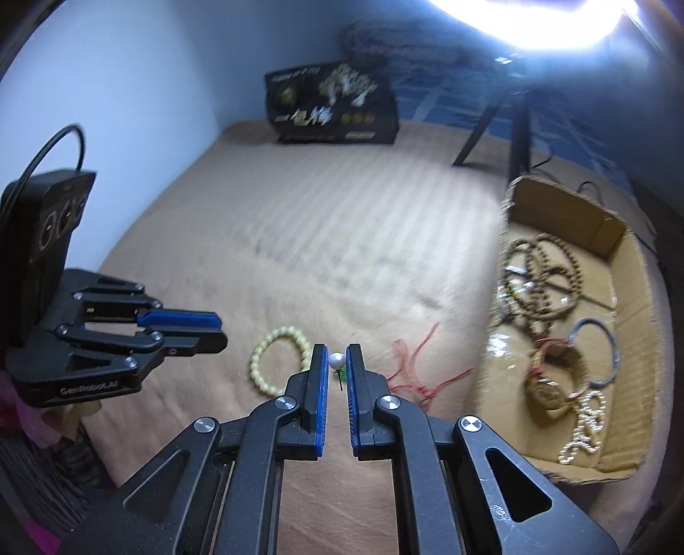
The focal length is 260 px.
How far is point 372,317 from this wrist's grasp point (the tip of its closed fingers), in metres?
0.102

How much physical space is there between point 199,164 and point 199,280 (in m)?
0.380

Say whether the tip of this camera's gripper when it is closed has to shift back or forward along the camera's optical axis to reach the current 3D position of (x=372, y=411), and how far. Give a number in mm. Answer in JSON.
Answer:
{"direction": "back", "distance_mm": 54}

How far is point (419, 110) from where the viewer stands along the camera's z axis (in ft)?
1.626

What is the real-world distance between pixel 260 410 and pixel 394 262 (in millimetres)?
207

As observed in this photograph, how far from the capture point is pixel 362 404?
77 millimetres

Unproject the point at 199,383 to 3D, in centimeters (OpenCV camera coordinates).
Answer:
(-13.4, 9.8, 21.9)

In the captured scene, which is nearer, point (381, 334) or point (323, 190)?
point (381, 334)

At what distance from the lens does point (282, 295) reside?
0.258m

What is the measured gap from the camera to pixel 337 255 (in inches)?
10.77

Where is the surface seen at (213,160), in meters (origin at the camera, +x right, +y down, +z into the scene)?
(-0.278, -0.278, 0.500)

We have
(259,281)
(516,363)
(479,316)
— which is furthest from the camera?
(259,281)

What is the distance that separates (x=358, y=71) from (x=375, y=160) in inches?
6.18

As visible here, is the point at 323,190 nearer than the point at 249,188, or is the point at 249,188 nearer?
the point at 323,190

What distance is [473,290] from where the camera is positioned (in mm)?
219

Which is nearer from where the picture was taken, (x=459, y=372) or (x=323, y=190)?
(x=459, y=372)

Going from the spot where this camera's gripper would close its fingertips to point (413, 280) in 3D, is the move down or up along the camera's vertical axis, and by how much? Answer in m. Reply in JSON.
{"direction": "up", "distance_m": 0.040}

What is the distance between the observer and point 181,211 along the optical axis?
1.325 feet

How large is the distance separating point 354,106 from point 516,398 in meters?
0.443

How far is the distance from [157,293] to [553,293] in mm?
470

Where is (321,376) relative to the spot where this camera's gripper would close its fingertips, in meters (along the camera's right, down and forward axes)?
(-0.007, -0.002, -0.035)

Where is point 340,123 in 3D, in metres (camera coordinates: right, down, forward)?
(0.007, -0.271, 0.386)

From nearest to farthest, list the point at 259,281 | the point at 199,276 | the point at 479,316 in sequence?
the point at 479,316
the point at 259,281
the point at 199,276

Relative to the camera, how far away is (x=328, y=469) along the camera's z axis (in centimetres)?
16.0

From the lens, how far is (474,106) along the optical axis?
0.498m

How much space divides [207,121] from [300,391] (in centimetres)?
70.0

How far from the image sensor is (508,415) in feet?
0.482
